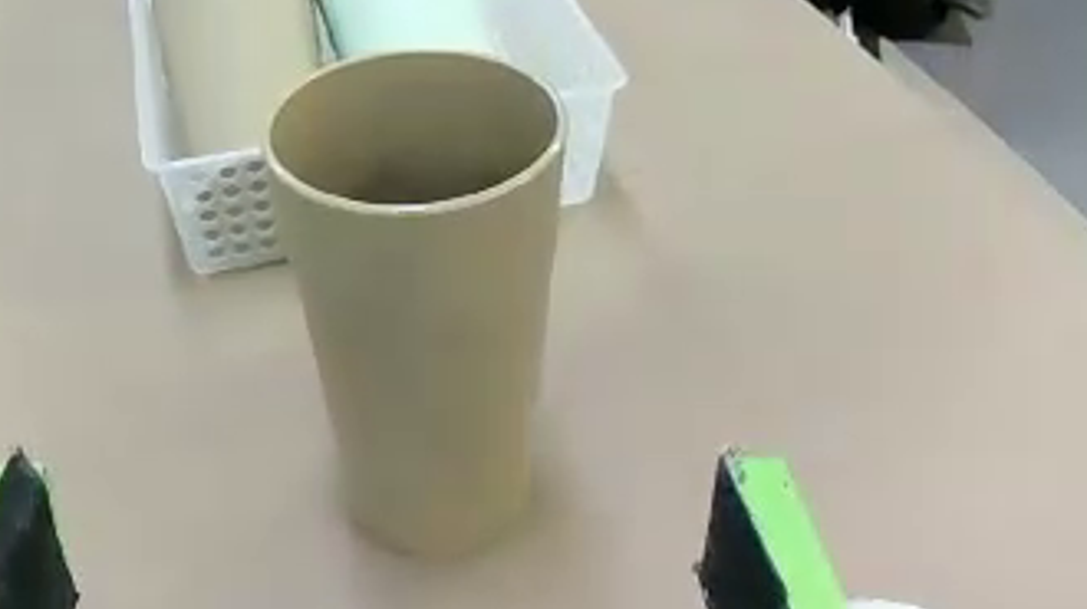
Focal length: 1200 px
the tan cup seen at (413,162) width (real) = 7.1 cm
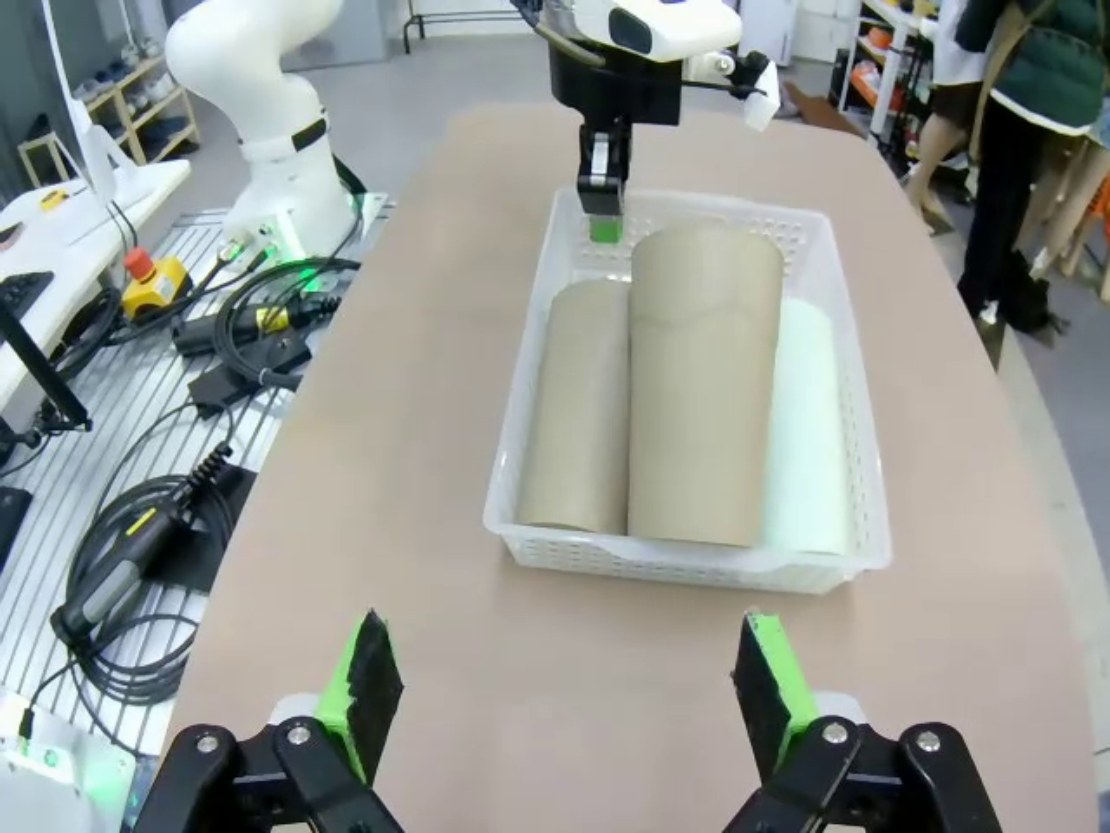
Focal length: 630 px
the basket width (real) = 21.1 cm
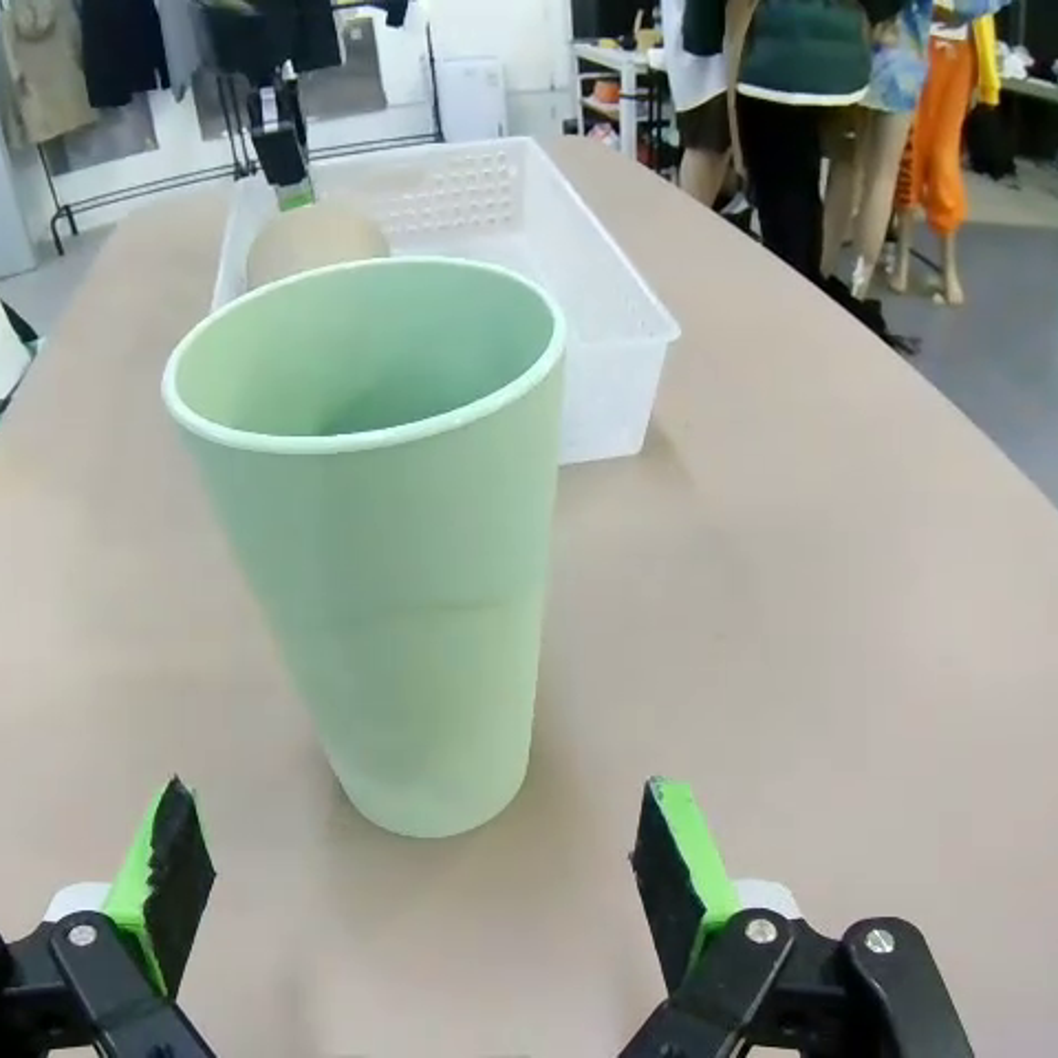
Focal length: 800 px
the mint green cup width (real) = 6.9 cm
